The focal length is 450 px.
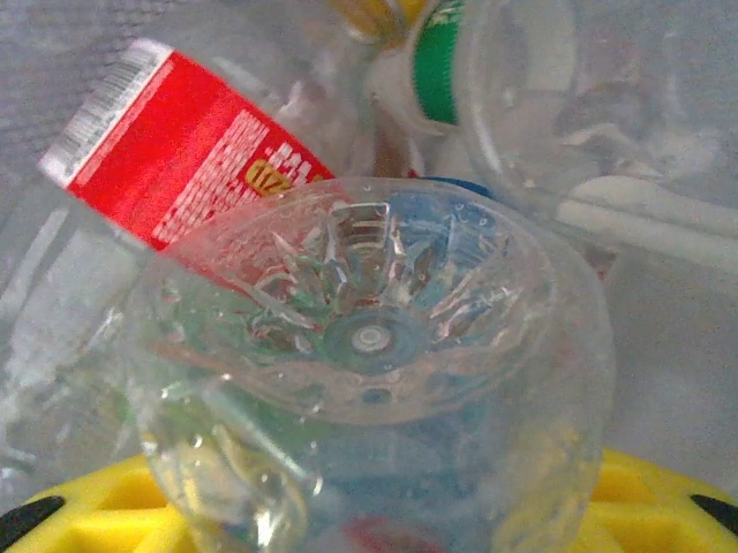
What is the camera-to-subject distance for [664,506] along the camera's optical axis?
2.36 inches

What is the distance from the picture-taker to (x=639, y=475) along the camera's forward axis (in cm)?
6.9

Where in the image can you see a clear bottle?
(369, 346)

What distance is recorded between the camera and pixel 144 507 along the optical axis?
0.072m

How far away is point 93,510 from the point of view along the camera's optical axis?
0.199 ft

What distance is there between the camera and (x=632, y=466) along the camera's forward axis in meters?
0.071

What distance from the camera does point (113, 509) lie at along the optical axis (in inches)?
2.58

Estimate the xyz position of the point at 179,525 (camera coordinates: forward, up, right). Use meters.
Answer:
(0.058, -0.032, -0.025)

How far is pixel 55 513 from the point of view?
6.0 cm

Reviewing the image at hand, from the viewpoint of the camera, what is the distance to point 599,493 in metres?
0.071
